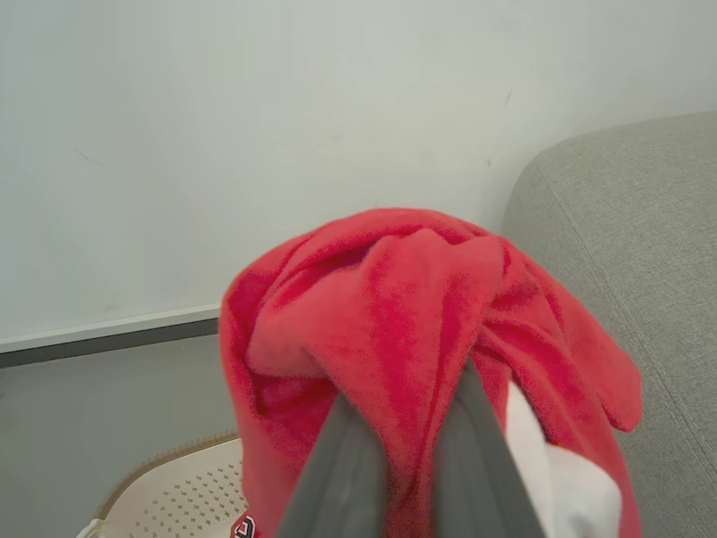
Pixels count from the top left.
Input: The surface at (138,127) — depth, in centimeters? Return JSON.
Output: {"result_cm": 61.7}
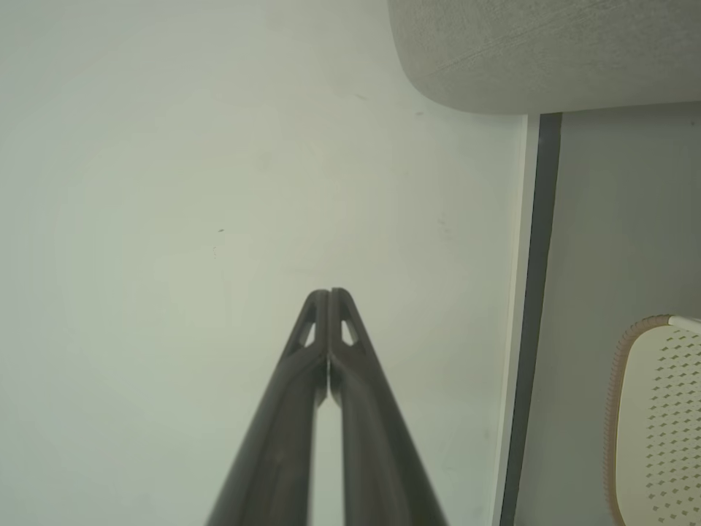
Input: The surface at (670,293) — depth, in centimeters? Return JSON.
Output: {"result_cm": 46.3}
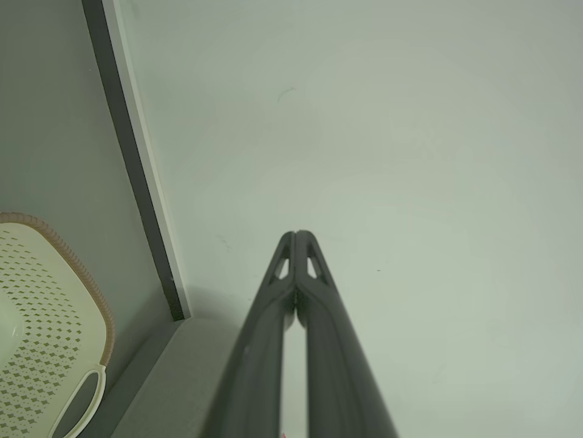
Input: The surface at (206,41) — depth, in centimeters? Return JSON.
Output: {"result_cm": 49.0}
